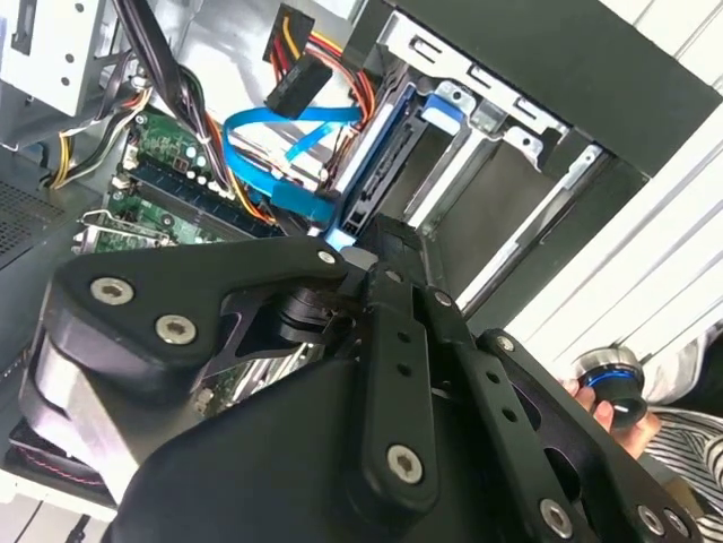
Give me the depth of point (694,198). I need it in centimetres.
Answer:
36.2 centimetres
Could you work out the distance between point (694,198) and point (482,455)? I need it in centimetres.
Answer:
39.0 centimetres
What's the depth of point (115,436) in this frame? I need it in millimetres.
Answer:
63 millimetres
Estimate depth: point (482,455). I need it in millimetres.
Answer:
78 millimetres
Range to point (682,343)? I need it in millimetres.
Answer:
437 millimetres
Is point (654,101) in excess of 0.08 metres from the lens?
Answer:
yep
